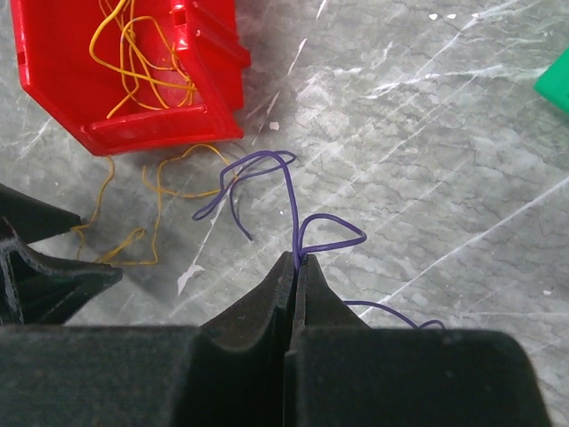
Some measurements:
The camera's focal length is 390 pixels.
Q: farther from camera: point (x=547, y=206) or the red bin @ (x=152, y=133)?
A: The red bin @ (x=152, y=133).
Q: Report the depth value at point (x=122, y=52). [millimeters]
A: 296 mm.
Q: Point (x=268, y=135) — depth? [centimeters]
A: 27.3 cm.
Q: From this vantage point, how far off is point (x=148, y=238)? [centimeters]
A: 31.7 cm.
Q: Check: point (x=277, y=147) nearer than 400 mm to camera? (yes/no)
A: Yes.
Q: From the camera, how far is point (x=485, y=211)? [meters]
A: 0.225 m.
